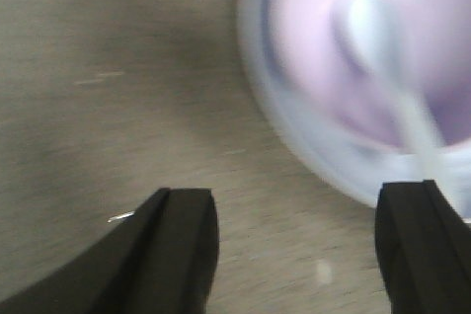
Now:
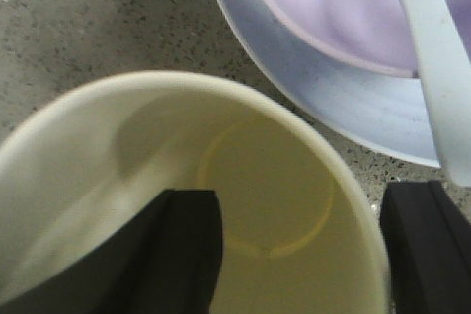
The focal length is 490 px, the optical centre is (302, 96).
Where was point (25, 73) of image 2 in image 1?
[96, 137]
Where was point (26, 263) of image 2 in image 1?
hidden
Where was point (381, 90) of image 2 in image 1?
[377, 163]
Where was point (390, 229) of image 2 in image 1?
on the gripper
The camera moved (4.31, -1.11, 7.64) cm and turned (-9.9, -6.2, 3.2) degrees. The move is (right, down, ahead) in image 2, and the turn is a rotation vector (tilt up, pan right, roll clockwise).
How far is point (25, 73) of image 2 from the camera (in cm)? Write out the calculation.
Same point in image 1: (96, 137)
Lens distortion: small
Without the rotation = (96, 137) rotated by (9.9, 6.2, -3.2) degrees = (156, 62)
Disparity in x = 156 − 25 = 131 px
Pixels from centre = 156 − 302 = -146 px
Depth = (focal length × move right − pixels from centre × move ahead) ÷ disparity = (490 × 4.31 − (-146) × 7.64) ÷ 131 = (2111.9 − (-1115.44)) ÷ 131 = 3227.34 ÷ 131 = 24.6 cm
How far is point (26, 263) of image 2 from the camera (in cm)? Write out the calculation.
Same point in image 1: hidden, so can't triangulate
Depth ≈ 10.7 cm
